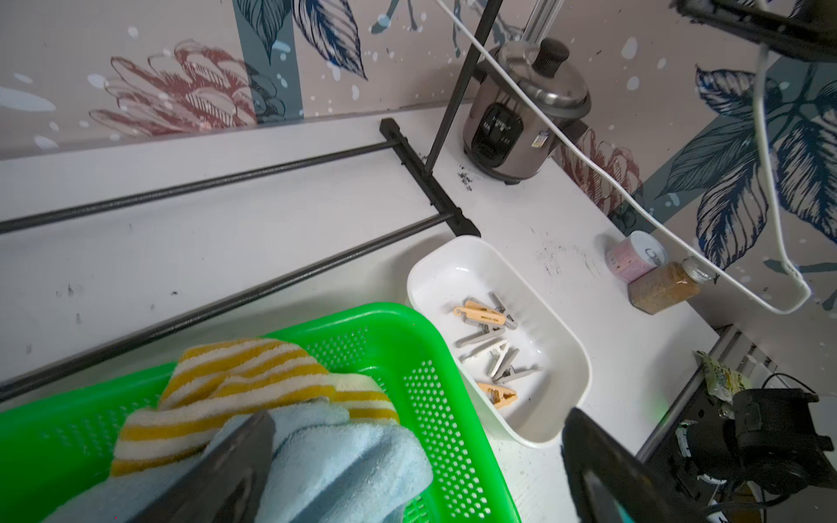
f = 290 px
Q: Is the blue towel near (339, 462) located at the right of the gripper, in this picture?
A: Nope
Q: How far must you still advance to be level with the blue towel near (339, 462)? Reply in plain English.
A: The blue towel near (339, 462) is 5.6 centimetres ahead.
